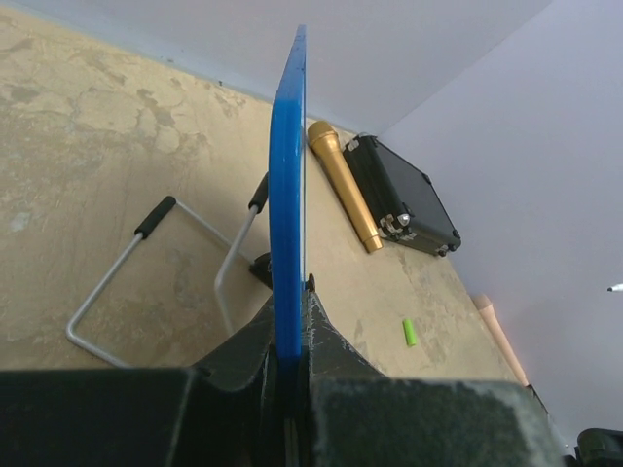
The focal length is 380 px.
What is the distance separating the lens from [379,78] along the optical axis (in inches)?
30.29

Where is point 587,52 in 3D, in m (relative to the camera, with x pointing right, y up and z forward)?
(0.576, 0.395, 0.802)

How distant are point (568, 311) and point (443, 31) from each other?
65.9 centimetres

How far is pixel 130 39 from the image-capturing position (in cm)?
42.6

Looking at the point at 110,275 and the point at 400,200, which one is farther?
the point at 400,200

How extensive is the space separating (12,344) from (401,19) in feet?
2.215

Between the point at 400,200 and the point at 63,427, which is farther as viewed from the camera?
the point at 400,200

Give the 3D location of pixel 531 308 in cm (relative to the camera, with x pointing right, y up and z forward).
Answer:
(50.0, -16.9, 87.9)

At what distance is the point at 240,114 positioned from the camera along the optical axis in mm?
518

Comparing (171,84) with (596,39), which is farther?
(596,39)

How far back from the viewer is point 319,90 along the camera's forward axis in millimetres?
707

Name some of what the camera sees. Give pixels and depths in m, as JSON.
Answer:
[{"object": "black case", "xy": [404, 194], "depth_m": 0.689}]

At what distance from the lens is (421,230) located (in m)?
0.688

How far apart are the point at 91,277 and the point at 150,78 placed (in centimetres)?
25.6

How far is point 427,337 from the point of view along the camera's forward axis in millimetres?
613

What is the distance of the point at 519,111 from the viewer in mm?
873

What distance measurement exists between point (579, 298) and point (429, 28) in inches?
25.73

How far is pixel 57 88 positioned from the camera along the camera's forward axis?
30.9 cm
